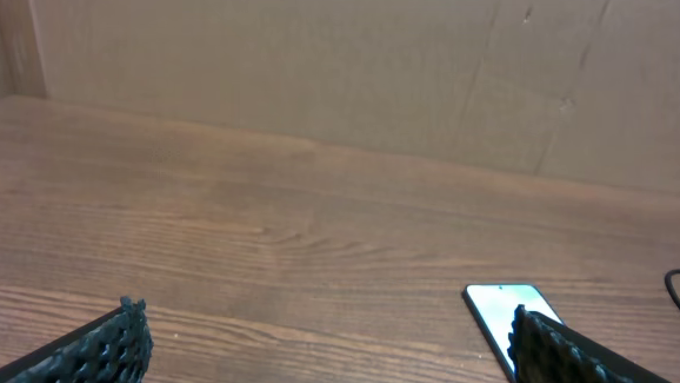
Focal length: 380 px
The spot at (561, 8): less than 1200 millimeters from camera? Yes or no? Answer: Yes
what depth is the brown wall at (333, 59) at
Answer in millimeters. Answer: 574 millimeters
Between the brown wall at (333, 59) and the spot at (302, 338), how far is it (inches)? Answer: 16.5 inches
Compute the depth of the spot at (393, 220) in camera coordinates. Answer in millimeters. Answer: 451 millimeters
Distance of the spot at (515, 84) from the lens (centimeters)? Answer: 57.4 centimeters
